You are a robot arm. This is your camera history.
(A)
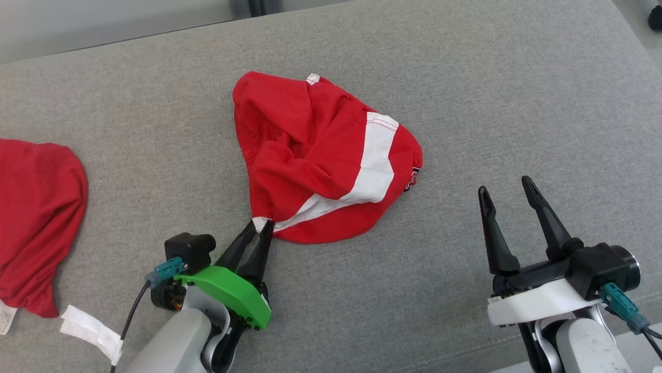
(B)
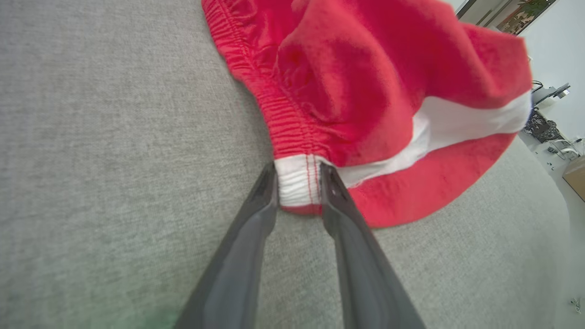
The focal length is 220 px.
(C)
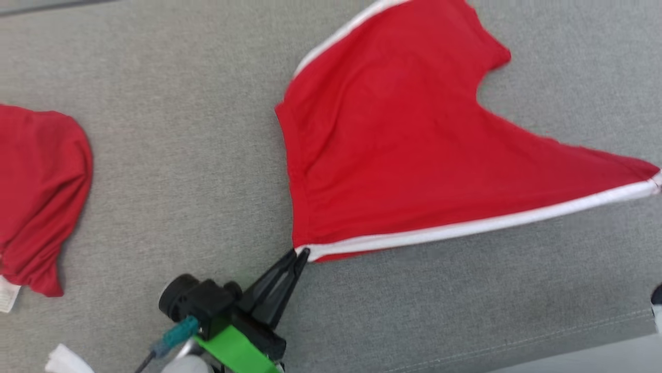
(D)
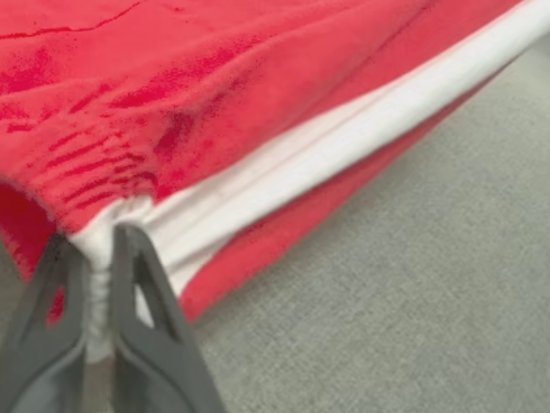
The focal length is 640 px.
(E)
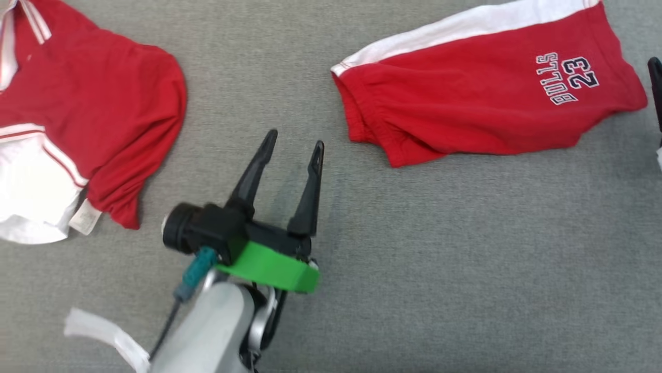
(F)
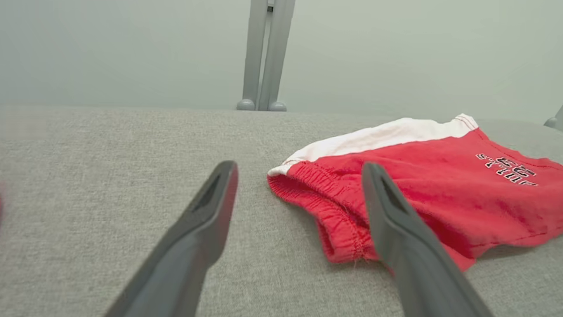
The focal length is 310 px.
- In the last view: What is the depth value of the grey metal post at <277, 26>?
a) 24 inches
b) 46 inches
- a
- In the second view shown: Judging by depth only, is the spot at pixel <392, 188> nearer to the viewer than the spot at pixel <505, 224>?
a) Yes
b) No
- a
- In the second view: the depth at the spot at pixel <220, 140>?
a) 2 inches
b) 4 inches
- b
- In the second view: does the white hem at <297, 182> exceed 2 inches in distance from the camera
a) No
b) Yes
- b
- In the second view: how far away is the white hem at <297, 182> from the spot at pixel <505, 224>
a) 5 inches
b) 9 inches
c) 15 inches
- b
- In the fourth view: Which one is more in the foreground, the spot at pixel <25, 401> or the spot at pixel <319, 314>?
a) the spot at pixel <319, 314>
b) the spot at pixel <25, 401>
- b
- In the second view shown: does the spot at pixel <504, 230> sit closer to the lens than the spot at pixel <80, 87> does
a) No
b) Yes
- a
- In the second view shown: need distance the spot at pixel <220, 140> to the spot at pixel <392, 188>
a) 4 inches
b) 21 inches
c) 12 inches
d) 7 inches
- a
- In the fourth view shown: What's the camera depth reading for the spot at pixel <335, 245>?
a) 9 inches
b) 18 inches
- a
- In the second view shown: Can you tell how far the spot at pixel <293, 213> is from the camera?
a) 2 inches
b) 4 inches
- b
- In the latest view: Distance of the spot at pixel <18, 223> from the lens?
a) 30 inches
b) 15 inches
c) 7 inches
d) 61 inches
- c
